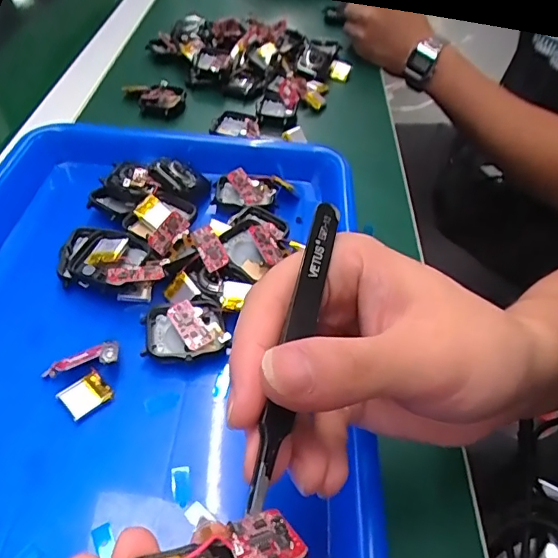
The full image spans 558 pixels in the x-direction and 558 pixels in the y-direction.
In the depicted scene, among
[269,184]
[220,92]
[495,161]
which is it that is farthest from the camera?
[495,161]

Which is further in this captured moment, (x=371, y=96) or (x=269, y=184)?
(x=371, y=96)

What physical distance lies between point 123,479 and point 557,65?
655 mm

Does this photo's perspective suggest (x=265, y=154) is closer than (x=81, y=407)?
No

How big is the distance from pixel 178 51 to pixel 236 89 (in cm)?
8.6

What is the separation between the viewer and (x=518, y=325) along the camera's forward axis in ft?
0.612

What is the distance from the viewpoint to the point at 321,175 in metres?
0.389

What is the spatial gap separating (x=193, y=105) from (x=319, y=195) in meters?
0.208

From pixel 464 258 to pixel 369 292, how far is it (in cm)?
51.2

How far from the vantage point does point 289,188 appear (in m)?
0.370

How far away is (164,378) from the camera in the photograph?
258mm

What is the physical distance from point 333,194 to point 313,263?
224 mm

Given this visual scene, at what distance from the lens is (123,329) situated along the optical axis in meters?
0.278

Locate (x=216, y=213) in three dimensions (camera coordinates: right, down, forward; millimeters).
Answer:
(-46, -48, 363)

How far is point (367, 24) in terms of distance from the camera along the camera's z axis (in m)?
0.581

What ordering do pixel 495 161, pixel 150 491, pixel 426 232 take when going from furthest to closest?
1. pixel 426 232
2. pixel 495 161
3. pixel 150 491

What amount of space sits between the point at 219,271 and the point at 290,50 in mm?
359

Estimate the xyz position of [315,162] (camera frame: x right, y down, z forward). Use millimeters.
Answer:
(29, -91, 386)

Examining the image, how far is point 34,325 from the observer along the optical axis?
0.284 metres

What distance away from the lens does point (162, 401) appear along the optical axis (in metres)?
0.252

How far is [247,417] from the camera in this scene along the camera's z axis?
0.145 m

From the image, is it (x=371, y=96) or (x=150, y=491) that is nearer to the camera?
(x=150, y=491)

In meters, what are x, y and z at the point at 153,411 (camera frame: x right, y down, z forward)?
(-0.064, 0.067, 0.249)
